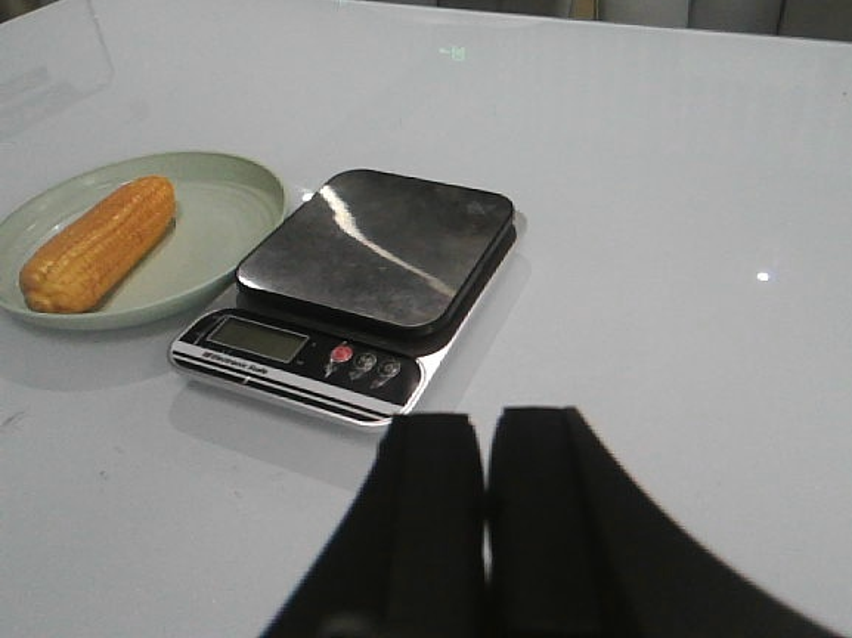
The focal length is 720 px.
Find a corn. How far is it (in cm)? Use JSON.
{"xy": [83, 262], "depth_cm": 44.3}
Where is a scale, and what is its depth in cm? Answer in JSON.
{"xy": [346, 309], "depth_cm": 40.1}
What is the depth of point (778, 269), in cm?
48.3
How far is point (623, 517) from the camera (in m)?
0.086
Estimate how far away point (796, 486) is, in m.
0.350
